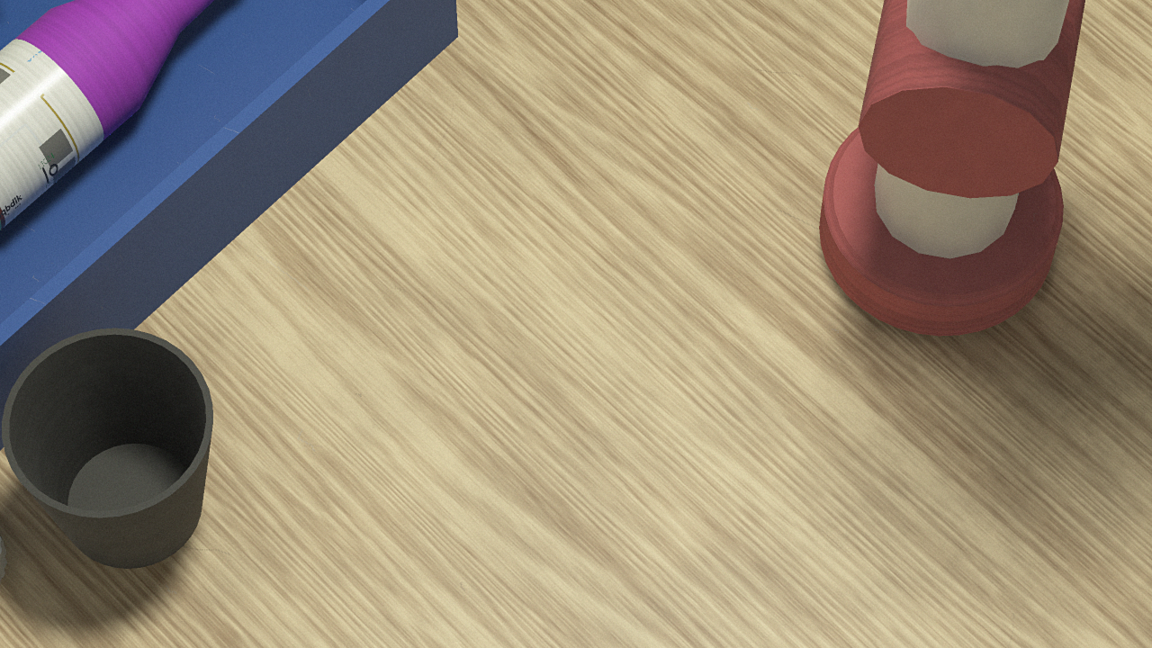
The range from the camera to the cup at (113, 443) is 4.4 feet.
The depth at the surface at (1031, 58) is 4.0 feet.
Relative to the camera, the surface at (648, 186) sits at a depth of 4.6 feet.
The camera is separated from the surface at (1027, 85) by 4.0 feet.
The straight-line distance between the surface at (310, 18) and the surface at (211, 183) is 0.5 feet.
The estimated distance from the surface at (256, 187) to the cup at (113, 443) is 0.4 feet.
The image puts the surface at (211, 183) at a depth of 4.4 feet.
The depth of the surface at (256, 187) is 4.5 feet.
